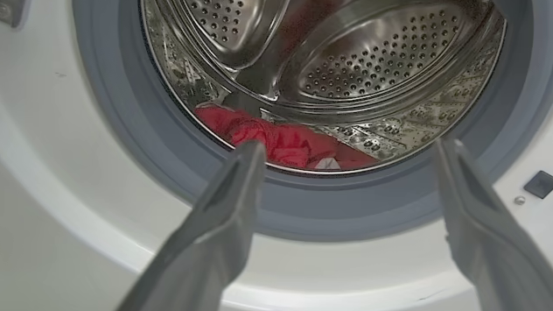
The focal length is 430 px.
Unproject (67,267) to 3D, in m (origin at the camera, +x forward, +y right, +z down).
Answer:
(0.424, -0.180, 0.098)

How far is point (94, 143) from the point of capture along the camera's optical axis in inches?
14.45

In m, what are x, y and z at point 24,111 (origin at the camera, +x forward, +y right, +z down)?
(0.355, -0.185, -0.033)

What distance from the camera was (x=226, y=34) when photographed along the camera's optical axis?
70.8 cm

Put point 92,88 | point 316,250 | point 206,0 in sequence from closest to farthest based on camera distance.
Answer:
point 92,88 → point 316,250 → point 206,0

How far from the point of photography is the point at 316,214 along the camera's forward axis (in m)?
0.39

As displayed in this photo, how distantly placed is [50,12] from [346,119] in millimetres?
506

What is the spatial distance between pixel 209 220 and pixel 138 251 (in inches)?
13.96

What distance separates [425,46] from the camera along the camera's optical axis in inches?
26.43

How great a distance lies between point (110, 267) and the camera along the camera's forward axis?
1.369 ft

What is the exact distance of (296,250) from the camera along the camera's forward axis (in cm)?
41.1

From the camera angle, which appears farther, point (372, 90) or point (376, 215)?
point (372, 90)

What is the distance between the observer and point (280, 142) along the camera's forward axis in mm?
543

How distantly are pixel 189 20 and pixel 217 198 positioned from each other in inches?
25.62

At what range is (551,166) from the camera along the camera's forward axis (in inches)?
12.71

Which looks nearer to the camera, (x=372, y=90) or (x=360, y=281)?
(x=360, y=281)

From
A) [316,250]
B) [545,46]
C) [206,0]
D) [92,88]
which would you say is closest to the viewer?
[545,46]

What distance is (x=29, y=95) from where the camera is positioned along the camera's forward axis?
346 millimetres

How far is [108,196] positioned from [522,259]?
376 mm

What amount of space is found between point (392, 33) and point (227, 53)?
27.1 cm

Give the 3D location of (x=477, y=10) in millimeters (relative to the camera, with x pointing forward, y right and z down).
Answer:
(624, 311, -226)

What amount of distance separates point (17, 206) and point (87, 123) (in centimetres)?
9.4

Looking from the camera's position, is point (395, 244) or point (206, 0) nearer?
point (395, 244)
